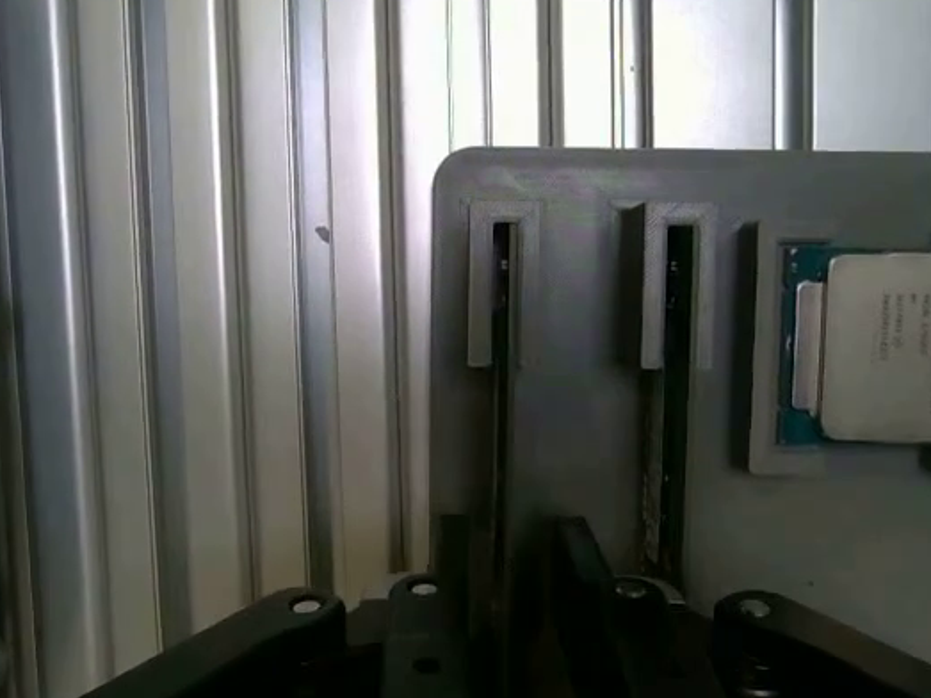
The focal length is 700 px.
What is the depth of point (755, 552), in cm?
17.2
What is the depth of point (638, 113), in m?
0.175
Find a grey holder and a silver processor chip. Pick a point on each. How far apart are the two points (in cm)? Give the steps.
Grey holder: pixel (582, 438), depth ≈ 17.1 cm
Silver processor chip: pixel (903, 348), depth ≈ 15.5 cm
Offset across the image ≈ 7.3 cm
Depth offset = 17.1 - 15.5 = 1.6 cm
Total distance = sqrt(offset across the image^2 + depth offset^2) = sqrt(7.3^2 + 1.6^2) = 7.5 cm
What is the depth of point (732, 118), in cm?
17.4
